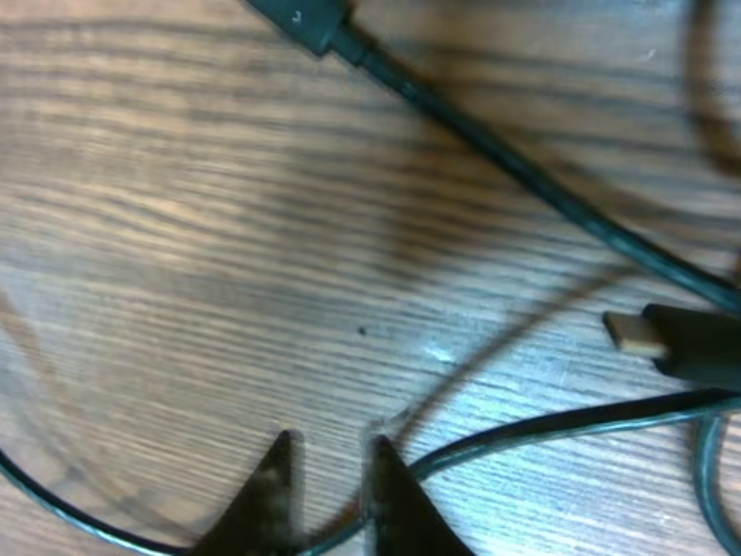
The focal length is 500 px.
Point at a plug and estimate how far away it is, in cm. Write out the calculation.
Position in the image: (726, 352)
Endpoints: (712, 385), (724, 315)
Size in pixels = √((724 - 712)² + (385 - 315)²) = 71 px
Real size ≈ 1.2 cm
Distance = focal length · real size / size in pixels = 500 · 1.2 / 71 = 8.5 cm
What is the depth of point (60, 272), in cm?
14.9
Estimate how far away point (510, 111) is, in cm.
9.7
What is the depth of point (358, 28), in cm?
9.8
